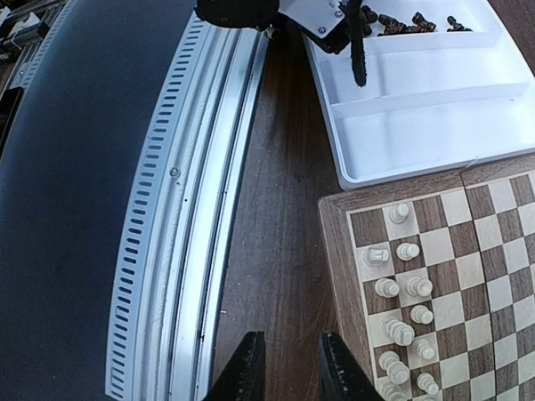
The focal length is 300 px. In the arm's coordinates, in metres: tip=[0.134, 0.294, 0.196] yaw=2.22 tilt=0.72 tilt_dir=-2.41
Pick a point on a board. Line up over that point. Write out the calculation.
Board: at (487, 223)
Where the gripper would land: (306, 302)
Error right in the image ≈ 0.180 m
Error up in the image ≈ 0.060 m
Image right, in the arm's axes = (cos(yaw), sin(yaw)) = (cos(2.22), sin(2.22)) = (-0.605, 0.797)
Image up, in the arm's axes = (-sin(yaw), cos(yaw)) = (-0.797, -0.605)
Move = error right × image right + error up × image up = 0.180 × (-0.605, 0.797) + 0.060 × (-0.797, -0.605) = (-0.157, 0.107) m
New position = tip + move = (0.134, 0.294) + (-0.157, 0.107) = (-0.023, 0.401) m
Length of the move = √((-0.157)² + 0.107²) = 0.190 m
Lined up already (within 0.02 m)? 0.190 ≥ 0.02, so no
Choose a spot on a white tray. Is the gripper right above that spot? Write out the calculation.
White tray: at (449, 99)
Where the gripper would land: (306, 302)
Error right in the image ≈ 0.171 m
Error up in the image ≈ 0.204 m
Image right, in the arm's axes = (cos(yaw), sin(yaw)) = (cos(2.22), sin(2.22)) = (-0.605, 0.797)
Image up, in the arm's axes = (-sin(yaw), cos(yaw)) = (-0.797, -0.605)
Move = error right × image right + error up × image up = 0.171 × (-0.605, 0.797) + 0.204 × (-0.797, -0.605) = (-0.266, 0.013) m
New position = tip + move = (0.134, 0.294) + (-0.266, 0.013) = (-0.132, 0.307) m
Length of the move = √((-0.266)² + 0.013²) = 0.266 m
Lined up (within 0.02 m)? 0.266 ≥ 0.02, so no
